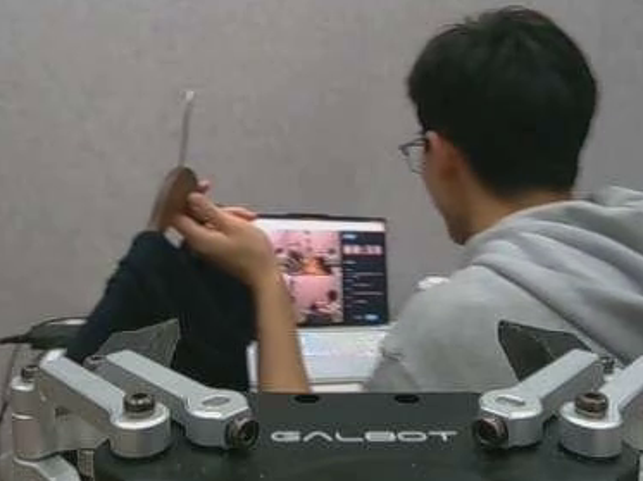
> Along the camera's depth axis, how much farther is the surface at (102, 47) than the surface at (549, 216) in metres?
0.78 metres
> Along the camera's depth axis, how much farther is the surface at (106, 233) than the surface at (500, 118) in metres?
0.79 metres
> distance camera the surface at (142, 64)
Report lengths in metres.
1.45 metres
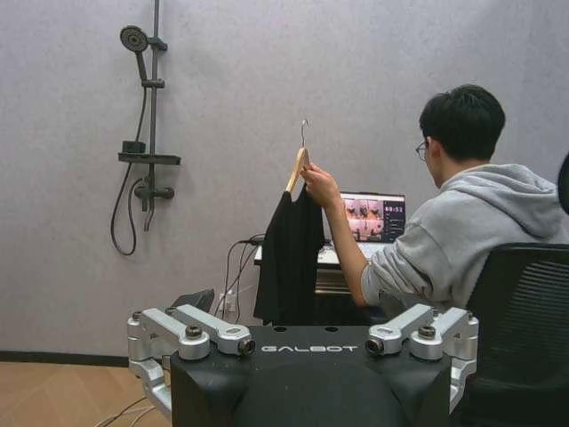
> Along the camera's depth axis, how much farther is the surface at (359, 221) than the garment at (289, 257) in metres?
0.69 metres
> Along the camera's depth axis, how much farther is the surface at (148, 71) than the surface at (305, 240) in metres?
0.75 metres
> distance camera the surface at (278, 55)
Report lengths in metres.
1.71 metres
